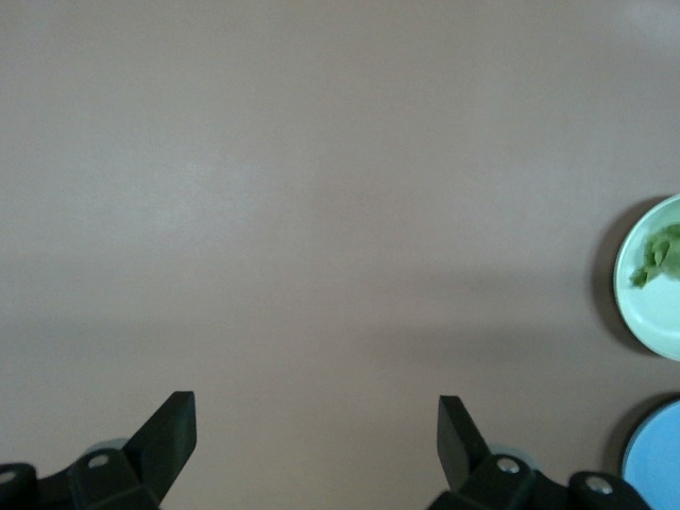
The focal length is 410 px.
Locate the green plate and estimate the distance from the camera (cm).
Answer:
[638, 308], 48.0 cm

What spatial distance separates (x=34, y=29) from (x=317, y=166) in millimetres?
342

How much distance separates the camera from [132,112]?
0.46 meters

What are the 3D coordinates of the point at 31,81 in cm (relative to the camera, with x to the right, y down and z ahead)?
(-34.5, -19.7, 45.2)

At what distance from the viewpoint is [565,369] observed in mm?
493

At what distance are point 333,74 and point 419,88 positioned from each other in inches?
3.88

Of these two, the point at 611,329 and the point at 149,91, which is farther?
the point at 611,329

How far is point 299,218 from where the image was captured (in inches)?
18.59

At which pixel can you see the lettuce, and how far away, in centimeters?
[659, 256], 47.8 centimeters

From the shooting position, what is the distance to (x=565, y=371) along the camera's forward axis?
1.619ft

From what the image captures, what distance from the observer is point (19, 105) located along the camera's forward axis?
1.489 ft

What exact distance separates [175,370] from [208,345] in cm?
4.9

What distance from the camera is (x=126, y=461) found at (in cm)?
10.6

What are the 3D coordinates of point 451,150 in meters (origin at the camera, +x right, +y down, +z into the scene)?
(0.123, -0.125, 0.471)

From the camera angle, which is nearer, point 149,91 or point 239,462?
point 149,91

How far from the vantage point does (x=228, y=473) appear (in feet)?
1.61

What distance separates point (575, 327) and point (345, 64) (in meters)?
0.41

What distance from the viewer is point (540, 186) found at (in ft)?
1.56
